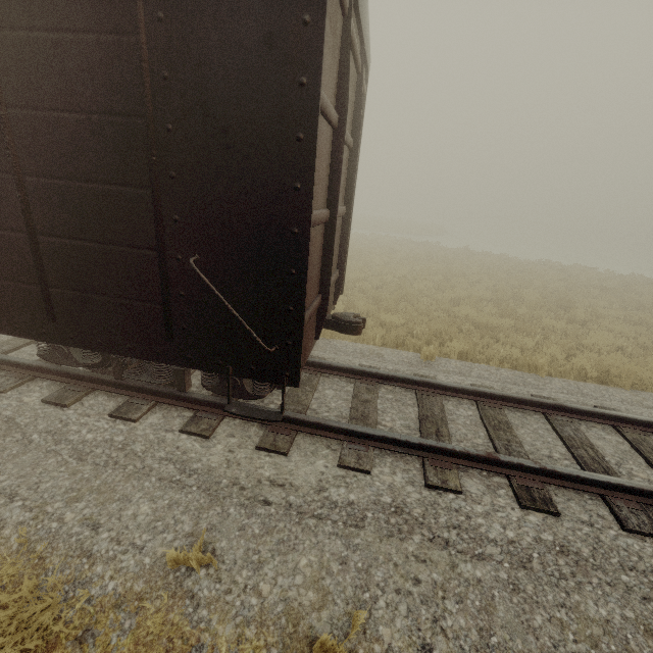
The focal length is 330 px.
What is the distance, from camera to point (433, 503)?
344 cm

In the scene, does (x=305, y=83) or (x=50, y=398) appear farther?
(x=50, y=398)

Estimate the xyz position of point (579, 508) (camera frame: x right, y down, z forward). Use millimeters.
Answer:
(2745, 1980, 3549)

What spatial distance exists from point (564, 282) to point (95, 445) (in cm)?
2027

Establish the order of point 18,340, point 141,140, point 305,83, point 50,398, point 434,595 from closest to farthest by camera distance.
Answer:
1. point 305,83
2. point 141,140
3. point 434,595
4. point 50,398
5. point 18,340

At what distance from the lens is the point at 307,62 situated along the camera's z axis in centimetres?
222

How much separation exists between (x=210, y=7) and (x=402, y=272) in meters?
13.5

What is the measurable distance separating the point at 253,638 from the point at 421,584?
1.43 metres

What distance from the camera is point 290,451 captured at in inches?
154

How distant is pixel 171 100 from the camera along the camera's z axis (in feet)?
8.05

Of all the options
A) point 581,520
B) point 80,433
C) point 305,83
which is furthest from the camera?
point 80,433

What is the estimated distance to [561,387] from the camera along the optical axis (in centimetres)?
634

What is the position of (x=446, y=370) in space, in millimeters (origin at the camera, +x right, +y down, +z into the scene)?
(2394, 886, 6520)

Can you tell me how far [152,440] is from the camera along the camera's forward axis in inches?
154

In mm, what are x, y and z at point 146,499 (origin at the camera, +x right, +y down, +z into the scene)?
(-1839, 1766, 3334)

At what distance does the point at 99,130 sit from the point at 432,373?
18.6 ft

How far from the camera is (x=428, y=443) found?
3941 mm

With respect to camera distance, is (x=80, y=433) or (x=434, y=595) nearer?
(x=434, y=595)

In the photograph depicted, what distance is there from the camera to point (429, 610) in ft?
8.74

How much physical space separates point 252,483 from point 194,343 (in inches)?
64.7

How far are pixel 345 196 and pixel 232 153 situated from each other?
8.11 ft

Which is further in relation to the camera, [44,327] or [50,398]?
[50,398]

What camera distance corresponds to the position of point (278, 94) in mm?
2318
